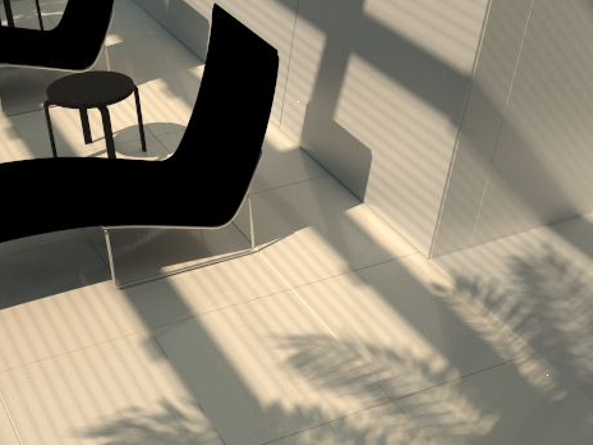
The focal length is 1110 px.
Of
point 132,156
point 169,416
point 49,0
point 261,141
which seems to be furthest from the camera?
point 49,0

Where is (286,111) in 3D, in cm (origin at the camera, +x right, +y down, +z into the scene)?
(-6, -74, 782)

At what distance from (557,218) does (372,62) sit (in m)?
1.44

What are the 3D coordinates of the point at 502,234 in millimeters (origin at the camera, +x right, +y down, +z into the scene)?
(1199, 73, 6467)

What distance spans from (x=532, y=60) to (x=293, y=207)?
1733mm

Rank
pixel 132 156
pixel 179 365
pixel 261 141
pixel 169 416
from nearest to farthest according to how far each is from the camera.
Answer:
pixel 169 416 → pixel 179 365 → pixel 261 141 → pixel 132 156

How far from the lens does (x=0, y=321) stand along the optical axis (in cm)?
595

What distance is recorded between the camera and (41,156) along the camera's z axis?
7.71 m

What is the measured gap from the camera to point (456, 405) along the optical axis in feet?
16.8

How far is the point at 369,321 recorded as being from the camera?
228 inches

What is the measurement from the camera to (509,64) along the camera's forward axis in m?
5.96

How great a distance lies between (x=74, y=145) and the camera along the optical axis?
785 cm

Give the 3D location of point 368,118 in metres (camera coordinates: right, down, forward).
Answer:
(0.44, -0.62, 6.83)

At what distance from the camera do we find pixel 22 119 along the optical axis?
326 inches

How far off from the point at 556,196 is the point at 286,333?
190 cm

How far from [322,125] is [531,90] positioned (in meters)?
1.67

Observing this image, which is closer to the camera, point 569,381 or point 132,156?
point 569,381

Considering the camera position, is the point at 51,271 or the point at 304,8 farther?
the point at 304,8

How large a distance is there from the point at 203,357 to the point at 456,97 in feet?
6.30

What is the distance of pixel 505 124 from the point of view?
20.1 ft

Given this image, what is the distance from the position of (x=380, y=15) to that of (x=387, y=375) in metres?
2.33

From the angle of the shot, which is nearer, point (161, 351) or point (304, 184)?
point (161, 351)

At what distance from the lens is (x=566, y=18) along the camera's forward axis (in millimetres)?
5997
